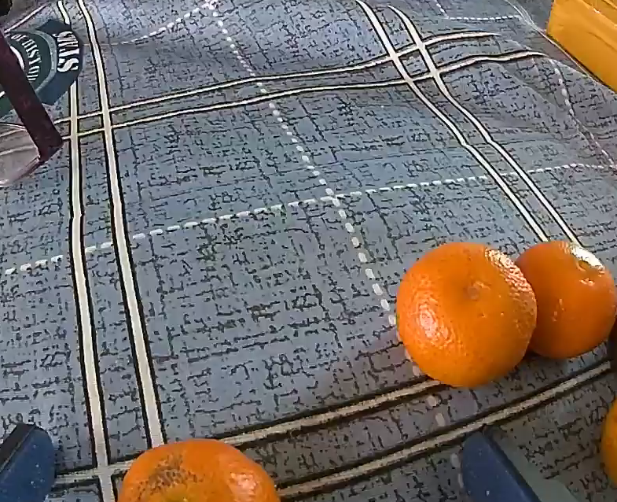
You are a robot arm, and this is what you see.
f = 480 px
Please compute the straight-line distance between the blue checked cloth at pixel (x=262, y=167) and point (x=573, y=145). Use a full sentence.
Point (x=573, y=145) lies at a distance from the blue checked cloth at pixel (x=262, y=167) of about 156 millimetres.

How far back from the lens is point (x=35, y=286)? Use a full sentence.
The photo places point (x=35, y=286) at a depth of 132 millimetres.

What's the camera depth reading for the blue checked cloth at pixel (x=262, y=167)? Use a full sentence.
In camera coordinates, the blue checked cloth at pixel (x=262, y=167) has a depth of 174 millimetres.

What's the z-distance of point (x=428, y=171) from the camera? Use a full sentence.
From the viewpoint of this photo, point (x=428, y=171) is 181 millimetres away.

So how far away from us is point (x=573, y=145) in this picture? Use a full sentence.
The distance from the camera to point (x=573, y=145) is 212 millimetres.

How far off is point (x=361, y=202) from whoever took this picture? Use a full sentence.
Looking through the camera, point (x=361, y=202) is about 166 millimetres away.

Camera-to-point (x=392, y=128) range? Use a full sentence.
The distance between the lens and point (x=392, y=128) is 197 millimetres.

